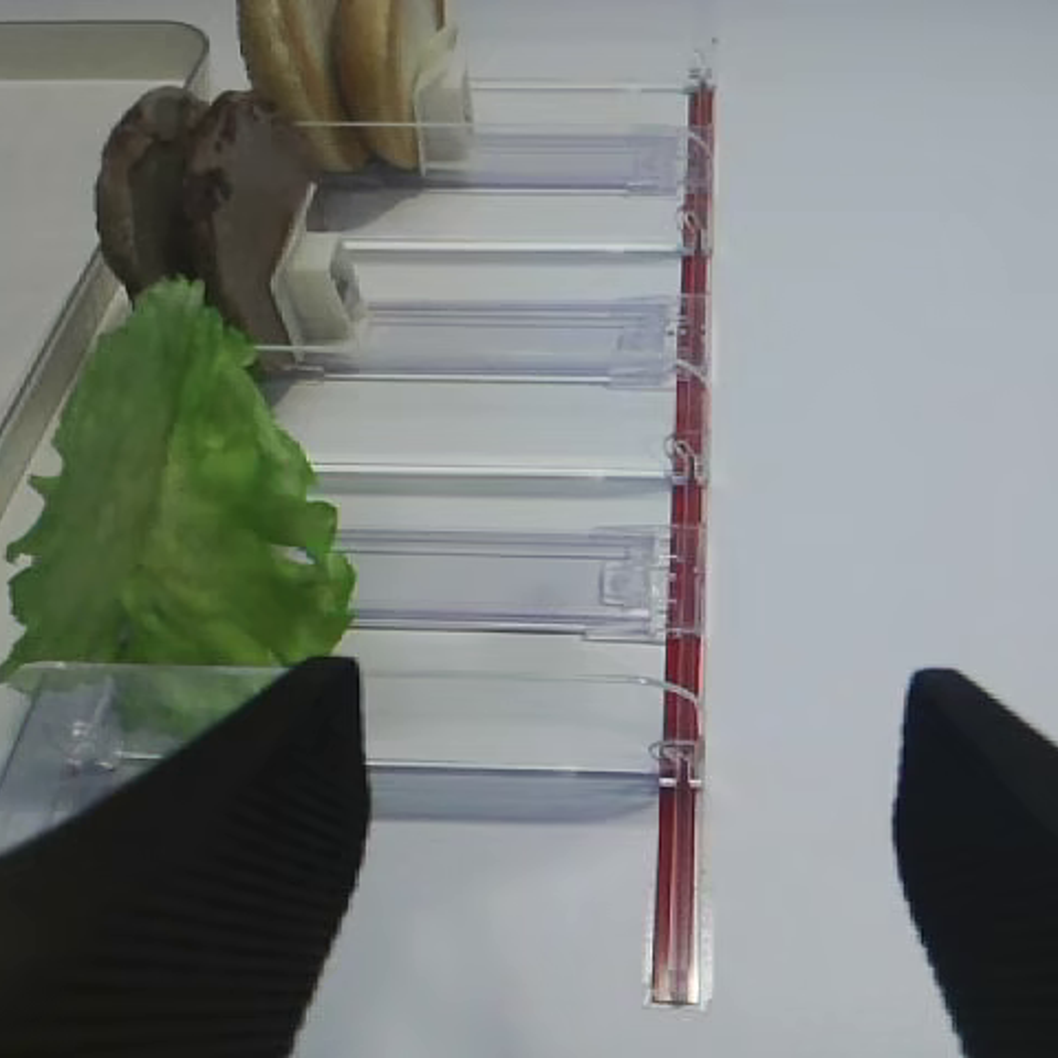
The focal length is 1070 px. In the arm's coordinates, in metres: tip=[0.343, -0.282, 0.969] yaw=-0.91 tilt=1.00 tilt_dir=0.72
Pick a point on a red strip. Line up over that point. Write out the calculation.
Red strip: at (682, 726)
Where the gripper would land: (708, 1016)
Gap right in the picture ~ -0.005 m
Gap up in the picture ~ 0.076 m
Picture right, in the arm's axes = (cos(yaw), sin(yaw)) = (cos(-0.91), sin(-0.91)) = (0.614, -0.790)
Picture up, in the arm's axes = (-sin(yaw), cos(yaw)) = (0.790, 0.614)
Move = gap right * picture right + gap up * picture up = -0.005 * (0.614, -0.790) + 0.076 * (0.790, 0.614) = (0.057, 0.051) m
Target = tip + move = (0.343, -0.282) + (0.057, 0.051) = (0.400, -0.231) m
Distance to move = sqrt(0.057**2 + 0.051**2) = 0.076 m
Lined up before moving (within 0.02 m)? 0.076 >= 0.02, so no
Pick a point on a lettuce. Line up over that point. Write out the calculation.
Lettuce: at (168, 508)
Where the gripper would land: (708, 1016)
Gap right in the picture ~ -0.134 m
Gap up in the picture ~ 0.112 m
Picture right, in the arm's axes = (cos(yaw), sin(yaw)) = (cos(-0.91), sin(-0.91)) = (0.614, -0.790)
Picture up, in the arm's axes = (-sin(yaw), cos(yaw)) = (0.790, 0.614)
Move = gap right * picture right + gap up * picture up = -0.134 * (0.614, -0.790) + 0.112 * (0.790, 0.614) = (0.006, 0.175) m
Target = tip + move = (0.343, -0.282) + (0.006, 0.175) = (0.349, -0.107) m
Distance to move = sqrt(0.006**2 + 0.175**2) = 0.175 m
Lined up before moving (within 0.02 m)? 0.175 >= 0.02, so no
